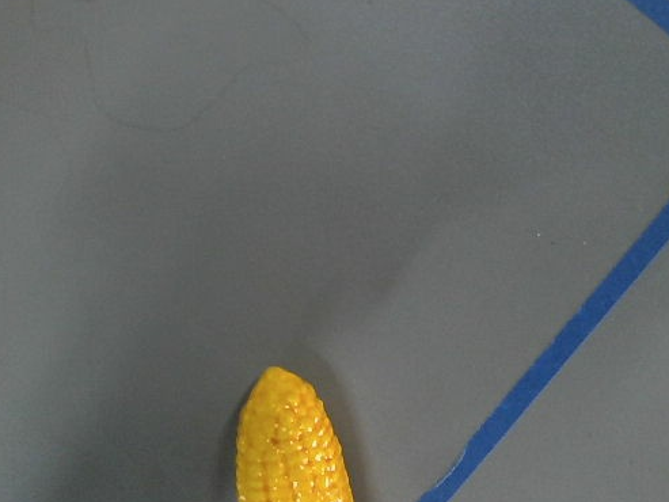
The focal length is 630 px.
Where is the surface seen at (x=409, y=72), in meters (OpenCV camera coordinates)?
(0.029, -0.069, 0.239)

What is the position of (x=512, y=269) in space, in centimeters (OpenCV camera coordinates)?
(7.0, 0.7, 24.6)

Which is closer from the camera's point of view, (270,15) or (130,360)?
(270,15)

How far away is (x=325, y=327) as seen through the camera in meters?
0.253

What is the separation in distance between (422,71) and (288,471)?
0.156 m

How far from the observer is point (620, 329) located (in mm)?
246

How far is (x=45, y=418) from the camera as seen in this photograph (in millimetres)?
264

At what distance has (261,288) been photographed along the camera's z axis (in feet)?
0.827

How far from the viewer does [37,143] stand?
250mm

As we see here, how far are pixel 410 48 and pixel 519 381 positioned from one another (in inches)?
5.46

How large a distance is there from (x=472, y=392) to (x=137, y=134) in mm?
168

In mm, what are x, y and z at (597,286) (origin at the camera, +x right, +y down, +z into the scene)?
(104, 14, 244)

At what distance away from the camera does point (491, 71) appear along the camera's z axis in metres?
0.237

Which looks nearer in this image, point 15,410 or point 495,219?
point 495,219

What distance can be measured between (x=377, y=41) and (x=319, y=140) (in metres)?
0.044

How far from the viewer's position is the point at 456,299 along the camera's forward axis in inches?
9.77

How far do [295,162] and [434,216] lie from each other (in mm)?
59

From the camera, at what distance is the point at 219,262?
25.2 centimetres

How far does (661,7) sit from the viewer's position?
0.758 ft

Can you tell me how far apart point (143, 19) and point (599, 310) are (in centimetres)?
21.1
